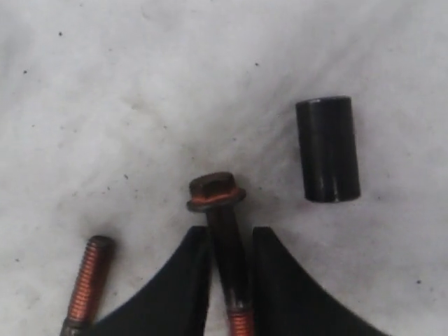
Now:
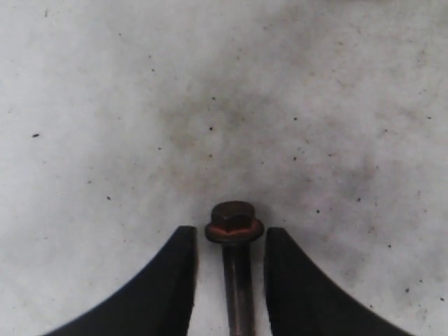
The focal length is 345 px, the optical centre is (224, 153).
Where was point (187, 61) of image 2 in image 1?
out of view
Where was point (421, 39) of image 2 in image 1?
out of view
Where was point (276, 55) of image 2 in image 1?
out of view
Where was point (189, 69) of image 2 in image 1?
out of view
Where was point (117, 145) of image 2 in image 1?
out of view
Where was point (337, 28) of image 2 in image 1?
out of view
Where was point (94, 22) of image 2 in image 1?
out of view
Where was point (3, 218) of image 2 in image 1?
out of view
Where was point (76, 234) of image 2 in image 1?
out of view
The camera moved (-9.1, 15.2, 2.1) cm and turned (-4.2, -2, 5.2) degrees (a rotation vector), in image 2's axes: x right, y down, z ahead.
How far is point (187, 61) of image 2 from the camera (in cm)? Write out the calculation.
Same point in image 1: out of view, so can't triangulate
Estimated depth ≈ 12.2 cm
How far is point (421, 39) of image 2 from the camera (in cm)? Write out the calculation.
Same point in image 1: out of view, so can't triangulate
Estimated depth ≈ 11.8 cm
